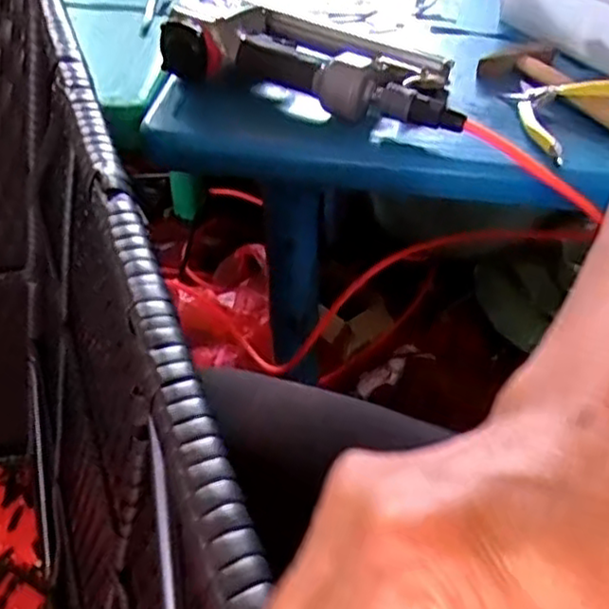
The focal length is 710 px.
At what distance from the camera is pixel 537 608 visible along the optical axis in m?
0.144

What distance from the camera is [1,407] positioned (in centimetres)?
90.5

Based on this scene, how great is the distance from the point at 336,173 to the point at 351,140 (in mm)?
32

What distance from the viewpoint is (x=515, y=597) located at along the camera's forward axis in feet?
0.469

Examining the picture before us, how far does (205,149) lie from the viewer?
63.4 centimetres

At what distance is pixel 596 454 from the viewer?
0.167 meters

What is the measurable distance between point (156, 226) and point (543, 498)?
51.67 inches

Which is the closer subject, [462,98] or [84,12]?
[462,98]

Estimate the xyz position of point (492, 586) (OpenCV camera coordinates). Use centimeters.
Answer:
(3.8, 5.7, 14.2)

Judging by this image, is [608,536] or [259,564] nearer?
[608,536]

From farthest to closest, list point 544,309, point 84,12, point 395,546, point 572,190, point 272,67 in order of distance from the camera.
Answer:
point 544,309, point 84,12, point 272,67, point 572,190, point 395,546

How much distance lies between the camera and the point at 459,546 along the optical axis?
0.142 meters

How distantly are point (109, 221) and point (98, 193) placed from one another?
0.060 ft

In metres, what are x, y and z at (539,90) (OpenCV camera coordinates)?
(0.229, -0.209, 0.680)

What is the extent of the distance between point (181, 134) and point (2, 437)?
0.525m

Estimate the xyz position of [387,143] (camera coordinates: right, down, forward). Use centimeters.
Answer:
(7.4, -14.3, 62.2)

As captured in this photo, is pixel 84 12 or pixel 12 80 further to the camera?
pixel 84 12

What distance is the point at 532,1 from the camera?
2.612ft

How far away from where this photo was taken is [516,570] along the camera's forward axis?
0.144m

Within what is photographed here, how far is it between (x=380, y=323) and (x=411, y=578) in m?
0.986

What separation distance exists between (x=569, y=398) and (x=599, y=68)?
707mm

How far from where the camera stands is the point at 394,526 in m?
0.145

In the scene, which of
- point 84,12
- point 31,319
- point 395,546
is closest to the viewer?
point 395,546
